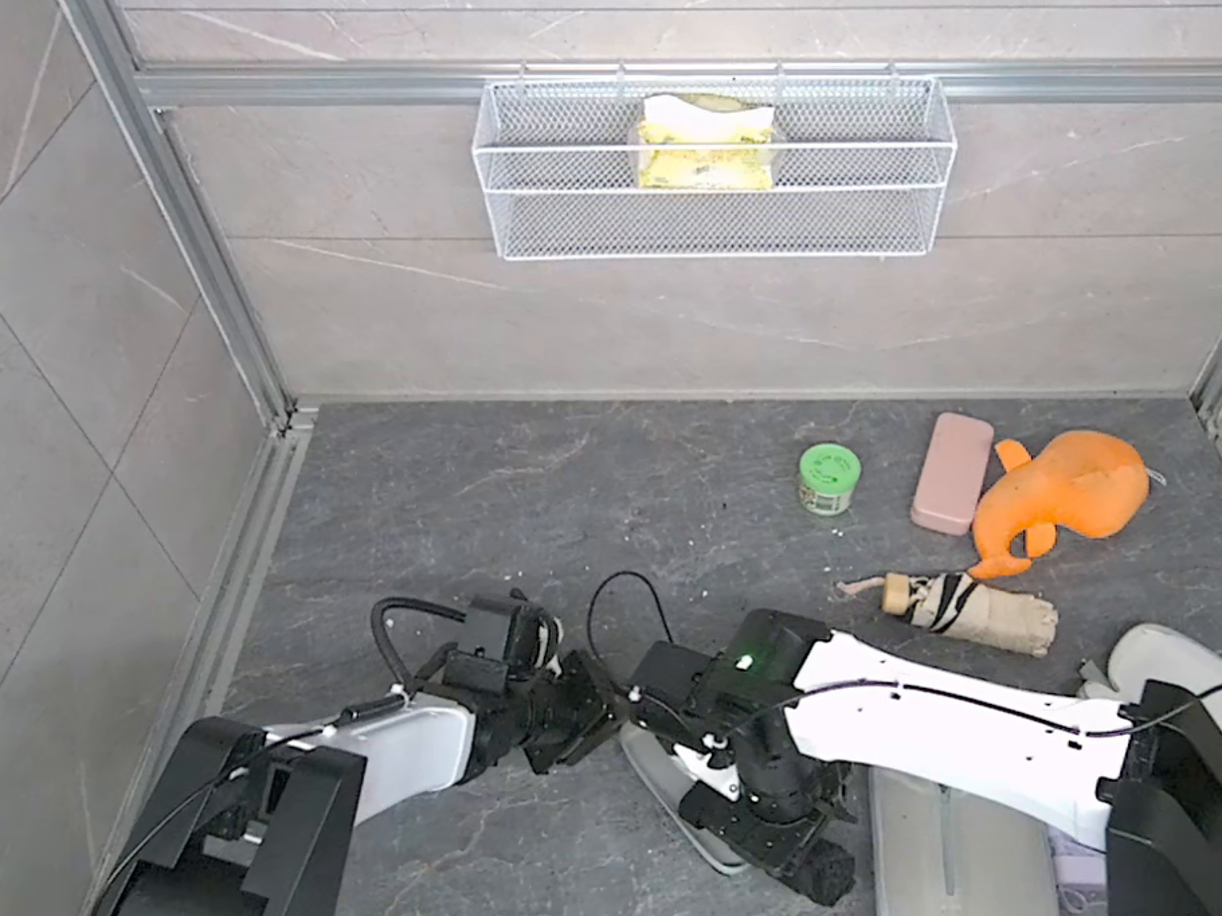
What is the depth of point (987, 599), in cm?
99.5
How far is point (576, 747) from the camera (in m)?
0.850
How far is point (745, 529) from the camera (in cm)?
111.2
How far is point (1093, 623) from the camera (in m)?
1.032
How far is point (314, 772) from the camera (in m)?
0.485
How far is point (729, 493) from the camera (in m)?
1.144
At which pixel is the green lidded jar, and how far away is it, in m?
(830, 472), 1.102 m
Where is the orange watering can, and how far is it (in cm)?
(1093, 482), 105.6 cm
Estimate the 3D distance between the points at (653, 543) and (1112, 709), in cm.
65.4
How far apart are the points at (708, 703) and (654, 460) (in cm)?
61.5
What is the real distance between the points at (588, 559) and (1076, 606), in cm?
52.8
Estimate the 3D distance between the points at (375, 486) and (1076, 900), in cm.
84.6
